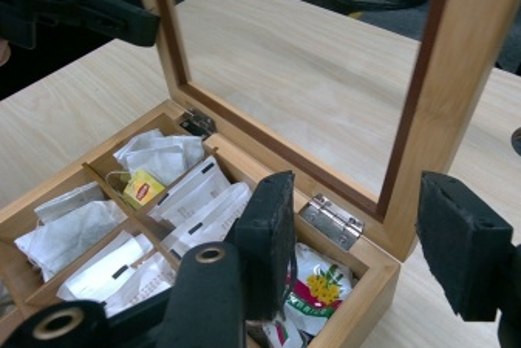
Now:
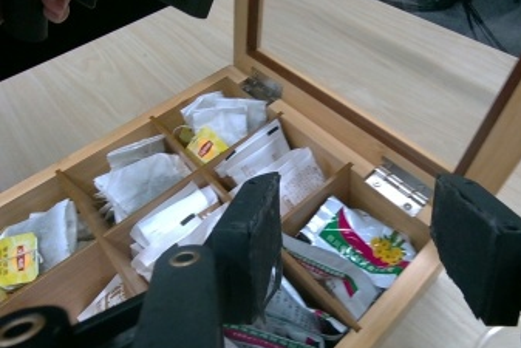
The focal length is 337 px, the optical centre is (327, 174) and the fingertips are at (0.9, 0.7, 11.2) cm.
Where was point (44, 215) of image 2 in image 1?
out of view
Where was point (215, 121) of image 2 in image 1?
[151, 162]
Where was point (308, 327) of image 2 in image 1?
out of view
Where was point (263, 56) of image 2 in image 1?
[194, 90]
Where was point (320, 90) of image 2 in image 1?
[249, 123]
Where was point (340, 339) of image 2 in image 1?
out of view
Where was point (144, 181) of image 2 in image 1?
[74, 235]
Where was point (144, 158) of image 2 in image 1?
[77, 208]
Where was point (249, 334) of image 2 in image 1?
out of view
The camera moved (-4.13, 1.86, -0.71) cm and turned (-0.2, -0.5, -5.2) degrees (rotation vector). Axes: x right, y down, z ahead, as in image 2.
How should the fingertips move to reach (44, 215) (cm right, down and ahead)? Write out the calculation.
Same point in image 1: out of view, so can't triangulate
Depth ≈ 20.7 cm
Right of the camera = (x - centre x) × depth / focal length = (44 - 327) × 20.7 / 337 = -17.4 cm
Down from the camera = (y - centre y) × depth / focal length = (215 - 174) × 20.7 / 337 = 2.5 cm
From the fingertips = (right, down, depth) - fingertips = (-17.4, 2.5, 20.7) - (0.9, 0.7, 11.2) = (-18.3, 1.8, 9.5) cm
Between the fingers? no
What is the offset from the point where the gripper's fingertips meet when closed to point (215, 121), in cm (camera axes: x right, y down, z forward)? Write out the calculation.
Same point in image 1: (151, 162)
Lens distortion: small
Corrected for the turn = (151, 162) rotated by (0.2, 0.5, 5.2) degrees = (157, 145)
Disparity in x = 157 - 215 = -58 px
Pixels from centre = 157 - 327 = -170 px
Depth = (focal length × move right - pixels from centre × move ahead) / disparity = (337 × (-4.13) - (-170) × (-0.71)) / (-58) = (-1391.81 - 120.7) / (-58) = -1512.51 / (-58) = 26.1 cm
Right of the camera = (x - centre x) × depth / focal length = (215 - 327) × 26.1 / 337 = -8.7 cm
Down from the camera = (y - centre y) × depth / focal length = (121 - 174) × 26.1 / 337 = -4.1 cm
From the fingertips = (right, down, depth) - fingertips = (-8.7, -4.1, 26.1) - (0.9, 0.7, 11.2) = (-9.6, -4.8, 14.9) cm
Between the fingers? no
